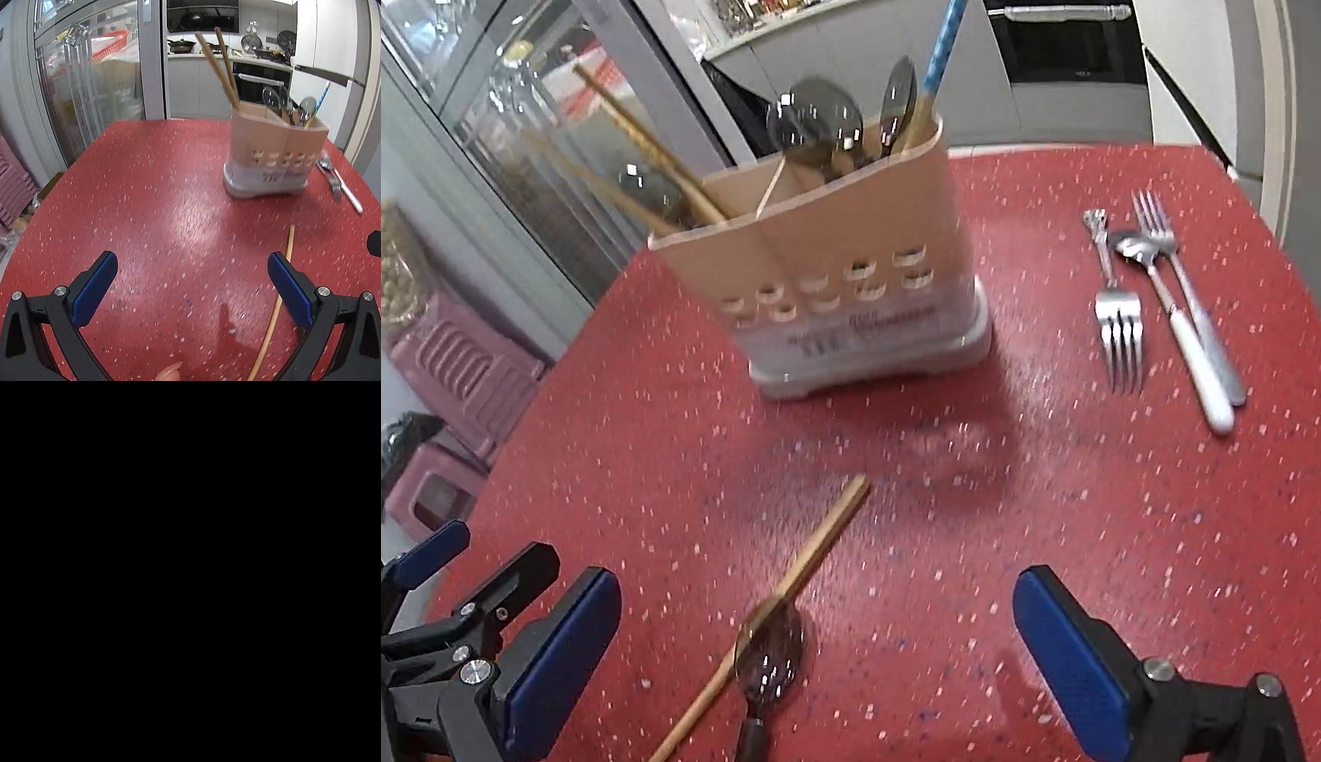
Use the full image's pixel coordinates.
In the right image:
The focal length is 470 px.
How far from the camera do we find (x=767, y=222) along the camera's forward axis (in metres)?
0.198

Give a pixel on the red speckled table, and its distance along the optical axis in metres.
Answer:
(1170,603), 0.143 metres

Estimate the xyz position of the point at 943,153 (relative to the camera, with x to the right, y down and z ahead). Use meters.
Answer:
(0.041, -0.100, 0.184)

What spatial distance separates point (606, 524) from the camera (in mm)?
287

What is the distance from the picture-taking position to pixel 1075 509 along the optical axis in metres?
0.189

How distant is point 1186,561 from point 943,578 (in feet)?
0.373

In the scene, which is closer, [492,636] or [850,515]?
[492,636]

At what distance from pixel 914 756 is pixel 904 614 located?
0.213 feet

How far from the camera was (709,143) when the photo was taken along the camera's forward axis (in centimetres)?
53.7

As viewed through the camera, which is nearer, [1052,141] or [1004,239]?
[1004,239]

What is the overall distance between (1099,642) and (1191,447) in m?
0.162

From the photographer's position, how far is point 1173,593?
14.6 cm

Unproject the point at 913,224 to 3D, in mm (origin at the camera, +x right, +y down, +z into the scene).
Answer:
(29, -71, 202)

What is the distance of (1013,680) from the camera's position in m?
0.149

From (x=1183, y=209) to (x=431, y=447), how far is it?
1.737 meters

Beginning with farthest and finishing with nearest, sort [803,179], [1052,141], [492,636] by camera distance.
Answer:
[1052,141] > [803,179] > [492,636]

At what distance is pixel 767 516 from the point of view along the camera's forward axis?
0.245 m

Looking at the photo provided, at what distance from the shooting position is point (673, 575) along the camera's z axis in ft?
0.785

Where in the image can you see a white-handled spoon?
(1185, 324)
